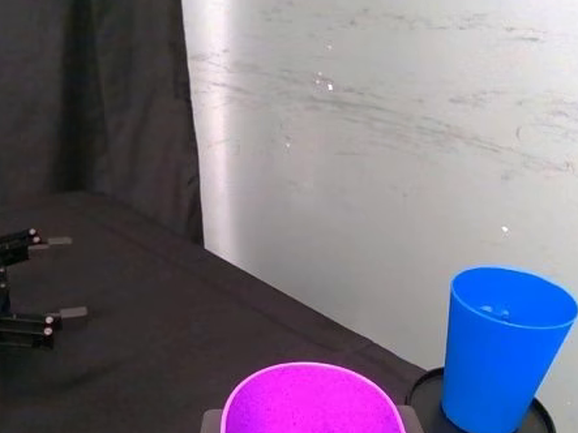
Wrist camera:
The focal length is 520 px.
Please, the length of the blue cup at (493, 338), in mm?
I'd guess 95 mm.

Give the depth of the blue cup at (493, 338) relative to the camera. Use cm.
I'd say 25.1 cm.

